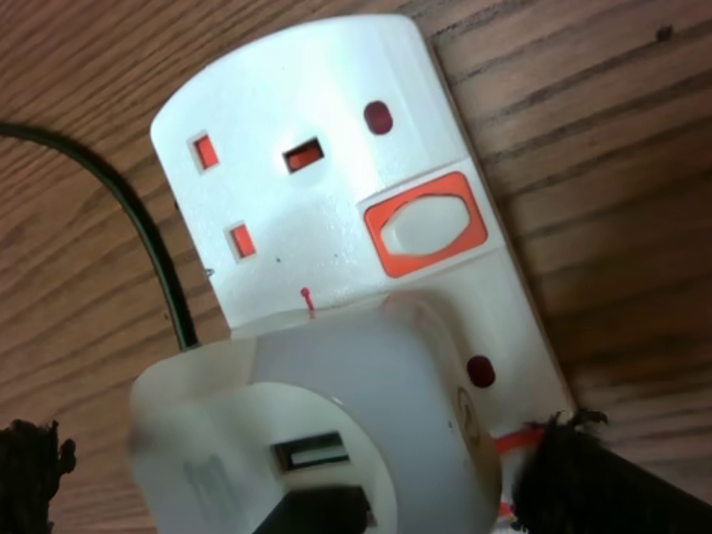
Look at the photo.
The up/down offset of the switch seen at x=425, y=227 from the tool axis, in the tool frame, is 4 centimeters up.
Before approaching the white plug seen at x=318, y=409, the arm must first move 0 centimeters right and 2 centimeters up.
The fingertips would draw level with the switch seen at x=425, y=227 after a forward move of 2 centimeters.
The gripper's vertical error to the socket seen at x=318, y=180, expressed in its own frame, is 5 centimeters up.
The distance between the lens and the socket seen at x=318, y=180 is 10 centimeters.
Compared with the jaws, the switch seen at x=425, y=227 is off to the right.
